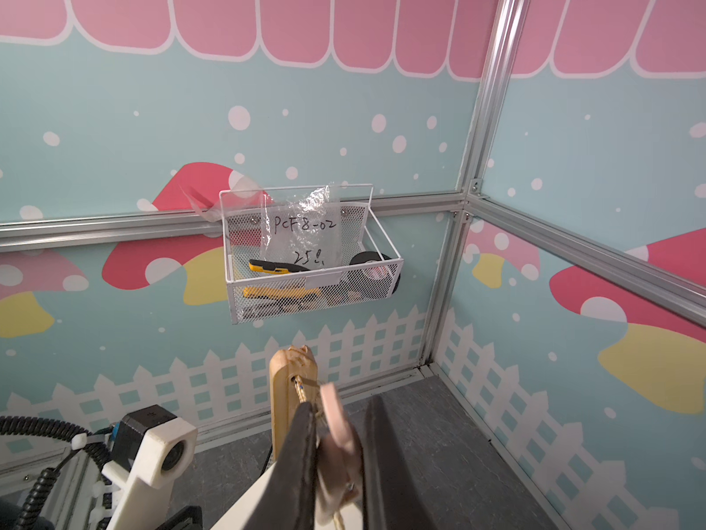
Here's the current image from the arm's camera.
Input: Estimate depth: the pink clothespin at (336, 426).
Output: 8.3 centimetres
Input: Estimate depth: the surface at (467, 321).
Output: 70.9 centimetres
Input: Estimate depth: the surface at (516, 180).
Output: 55.9 centimetres
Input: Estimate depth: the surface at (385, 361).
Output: 80.4 centimetres
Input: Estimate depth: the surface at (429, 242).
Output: 67.7 centimetres
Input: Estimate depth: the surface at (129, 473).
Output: 19.6 centimetres
